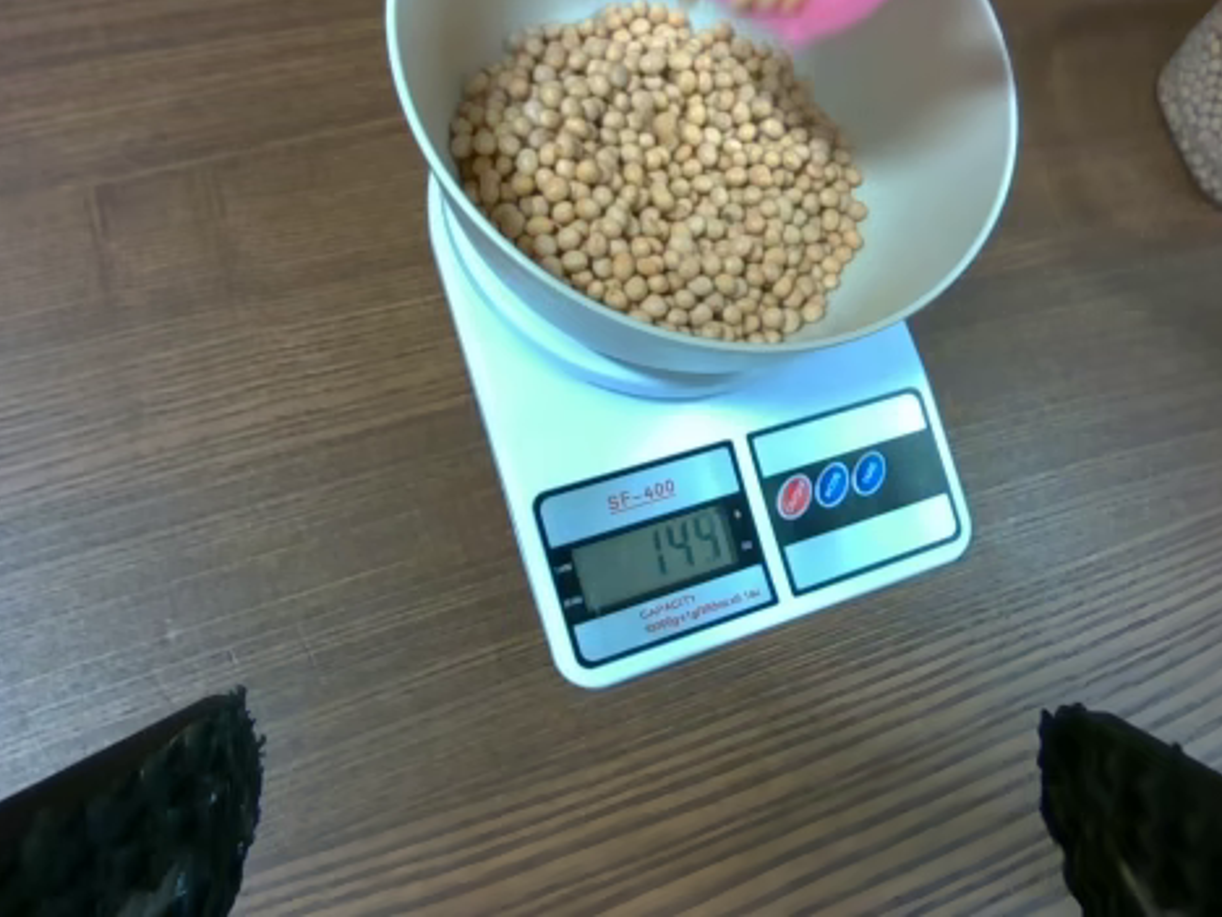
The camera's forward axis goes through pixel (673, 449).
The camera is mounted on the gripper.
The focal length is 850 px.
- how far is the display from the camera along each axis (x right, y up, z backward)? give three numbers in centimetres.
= (-1.1, -3.6, -26.5)
